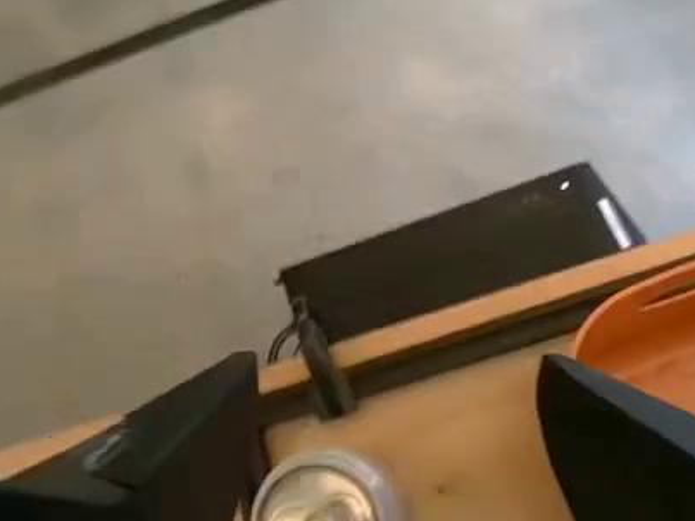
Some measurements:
Depth difference? the point at (664, 130) vs. the point at (621, 306). Round it. Around 0.9 m deeper.
Depth difference? the point at (109, 23) vs. the point at (523, 87). Round it. Around 0.3 m deeper.
Let me know the depth of the point at (150, 376). Round it. It's about 1.2 m away.
Determine the distance from the point at (109, 23) to the point at (621, 306). Round it. It comes to 1.7 m.
Can you tell how far the point at (299, 194) is from the camera? Round it. Maybe 1.3 m.
From this vantage point, how far off is the point at (242, 342)? Round it. It's about 1.2 m away.
